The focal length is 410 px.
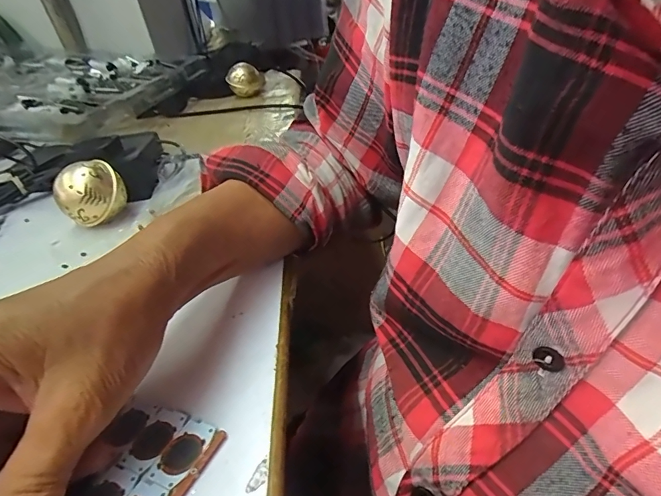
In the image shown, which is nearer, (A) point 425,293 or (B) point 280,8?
(A) point 425,293

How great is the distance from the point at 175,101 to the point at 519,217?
677 mm

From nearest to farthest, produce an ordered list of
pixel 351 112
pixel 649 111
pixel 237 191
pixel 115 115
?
1. pixel 649 111
2. pixel 237 191
3. pixel 351 112
4. pixel 115 115

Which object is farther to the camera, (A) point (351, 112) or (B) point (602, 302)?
(A) point (351, 112)

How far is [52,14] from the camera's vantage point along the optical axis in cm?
79.9

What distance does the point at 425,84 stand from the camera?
0.614ft

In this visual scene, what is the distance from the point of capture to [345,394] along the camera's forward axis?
389 mm

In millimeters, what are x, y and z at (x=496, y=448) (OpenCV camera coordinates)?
(73, 88, 175)

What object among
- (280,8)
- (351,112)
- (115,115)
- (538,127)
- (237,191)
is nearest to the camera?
(538,127)

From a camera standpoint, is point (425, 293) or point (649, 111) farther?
point (425, 293)

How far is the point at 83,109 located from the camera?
55.9 centimetres

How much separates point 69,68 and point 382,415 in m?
0.819

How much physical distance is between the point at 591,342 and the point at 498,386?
0.049 m

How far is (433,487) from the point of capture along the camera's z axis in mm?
187

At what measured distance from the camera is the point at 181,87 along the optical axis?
711 millimetres

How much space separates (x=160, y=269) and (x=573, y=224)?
175 millimetres

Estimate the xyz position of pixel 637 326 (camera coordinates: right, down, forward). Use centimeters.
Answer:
(10.5, 2.7, 13.4)

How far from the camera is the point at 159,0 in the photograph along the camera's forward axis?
837 millimetres

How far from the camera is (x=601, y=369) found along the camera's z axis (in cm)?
14.8

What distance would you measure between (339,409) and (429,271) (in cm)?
23.3

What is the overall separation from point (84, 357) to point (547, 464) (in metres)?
0.190

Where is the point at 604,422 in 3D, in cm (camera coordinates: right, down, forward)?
(10.5, 6.6, 15.0)

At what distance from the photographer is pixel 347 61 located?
0.946 ft
